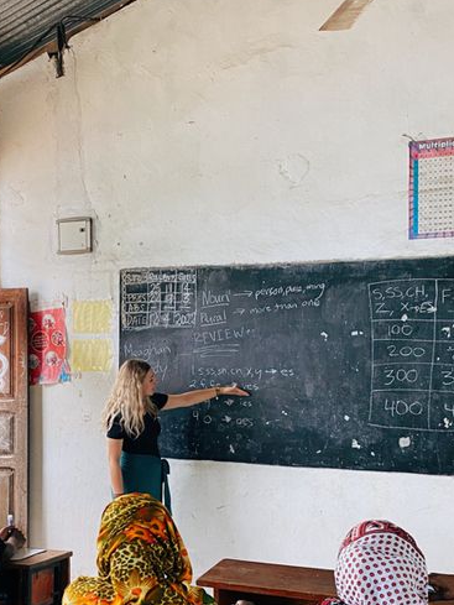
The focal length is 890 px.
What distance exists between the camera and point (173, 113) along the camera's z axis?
5.39m

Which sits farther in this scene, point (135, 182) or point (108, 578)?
point (135, 182)

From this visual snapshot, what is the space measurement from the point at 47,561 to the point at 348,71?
10.4 ft

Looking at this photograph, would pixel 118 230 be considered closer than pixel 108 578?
No

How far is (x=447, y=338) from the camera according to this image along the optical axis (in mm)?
4705

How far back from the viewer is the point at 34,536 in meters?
5.54

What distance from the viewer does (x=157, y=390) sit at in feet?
17.4

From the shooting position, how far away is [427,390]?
15.5ft

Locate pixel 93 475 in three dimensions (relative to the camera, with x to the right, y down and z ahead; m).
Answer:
(-0.83, 1.08, 5.42)

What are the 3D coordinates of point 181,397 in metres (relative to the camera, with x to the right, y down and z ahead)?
(-0.26, 0.55, 5.08)

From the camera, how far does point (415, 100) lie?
4.89m

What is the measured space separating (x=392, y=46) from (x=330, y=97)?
0.40m

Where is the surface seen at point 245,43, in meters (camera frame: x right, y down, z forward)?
(0.09, -1.46, 5.25)

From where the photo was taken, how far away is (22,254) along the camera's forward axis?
576 cm

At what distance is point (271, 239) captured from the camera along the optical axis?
16.8 feet

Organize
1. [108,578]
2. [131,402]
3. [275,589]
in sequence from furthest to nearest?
[131,402]
[275,589]
[108,578]

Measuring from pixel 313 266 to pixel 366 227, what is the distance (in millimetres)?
350

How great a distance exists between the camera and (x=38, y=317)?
567cm

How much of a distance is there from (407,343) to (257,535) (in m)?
1.37

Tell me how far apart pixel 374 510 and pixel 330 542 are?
1.01 feet

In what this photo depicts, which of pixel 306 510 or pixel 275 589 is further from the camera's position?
pixel 306 510

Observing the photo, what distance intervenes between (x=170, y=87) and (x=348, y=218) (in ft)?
4.47

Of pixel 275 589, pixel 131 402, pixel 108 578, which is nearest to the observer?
pixel 108 578
